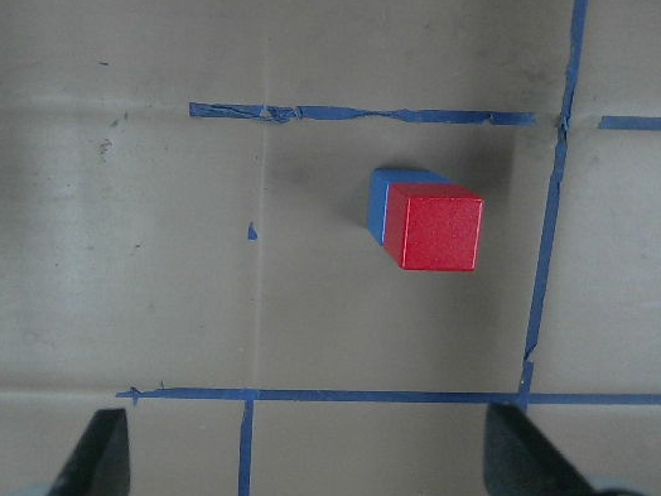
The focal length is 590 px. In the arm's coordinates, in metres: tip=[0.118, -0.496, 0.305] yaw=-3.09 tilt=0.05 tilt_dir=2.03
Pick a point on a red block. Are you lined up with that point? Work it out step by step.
Red block: at (432, 217)
Going straight down, the gripper lands at: (267, 218)
Offset right in the picture ≈ 0.100 m
Offset up in the picture ≈ 0.016 m
Picture right, in the arm's axes = (cos(yaw), sin(yaw)) = (cos(-3.09), sin(-3.09)) = (-0.999, -0.052)
Picture up, in the arm's axes = (-sin(yaw), cos(yaw)) = (0.052, -0.999)
Move = offset right * picture right + offset up * picture up = 0.100 * (-0.999, -0.052) + 0.016 * (0.052, -0.999) = (-0.099, -0.021) m
Target = tip + move = (0.118, -0.496) + (-0.099, -0.021) = (0.019, -0.517) m
Distance to move = sqrt((-0.099)^2 + (-0.021)^2) = 0.101 m
Lined up (within 0.02 m)? 0.101 >= 0.02, so no
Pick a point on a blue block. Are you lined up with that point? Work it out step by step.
Blue block: at (385, 177)
Going straight down, the gripper lands at: (267, 218)
Offset right in the picture ≈ 0.087 m
Offset up in the picture ≈ 0.034 m
Picture right, in the arm's axes = (cos(yaw), sin(yaw)) = (cos(-3.09), sin(-3.09)) = (-0.999, -0.052)
Picture up, in the arm's axes = (-sin(yaw), cos(yaw)) = (0.052, -0.999)
Move = offset right * picture right + offset up * picture up = 0.087 * (-0.999, -0.052) + 0.034 * (0.052, -0.999) = (-0.085, -0.038) m
Target = tip + move = (0.118, -0.496) + (-0.085, -0.038) = (0.033, -0.534) m
Distance to move = sqrt((-0.085)^2 + (-0.038)^2) = 0.093 m
Lined up (within 0.02 m)? 0.093 >= 0.02, so no
